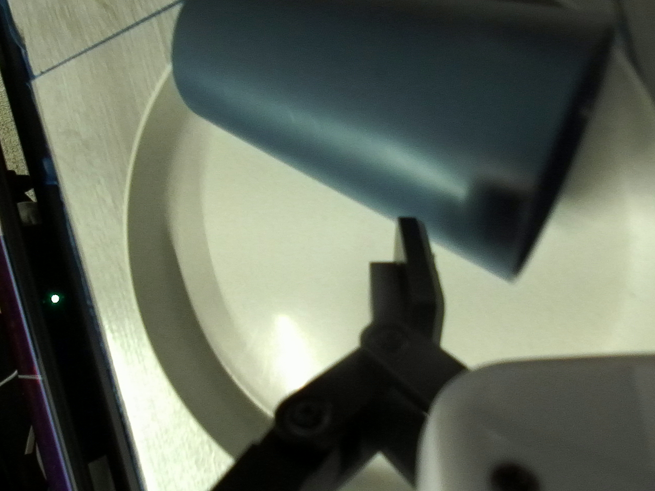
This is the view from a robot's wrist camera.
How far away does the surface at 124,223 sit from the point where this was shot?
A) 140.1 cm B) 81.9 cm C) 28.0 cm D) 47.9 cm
C) 28.0 cm
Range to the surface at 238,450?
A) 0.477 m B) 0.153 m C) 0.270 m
C) 0.270 m
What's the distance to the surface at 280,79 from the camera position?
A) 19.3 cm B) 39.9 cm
A) 19.3 cm
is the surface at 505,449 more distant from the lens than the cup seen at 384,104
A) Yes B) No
B) No
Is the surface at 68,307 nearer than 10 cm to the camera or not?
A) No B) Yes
A) No
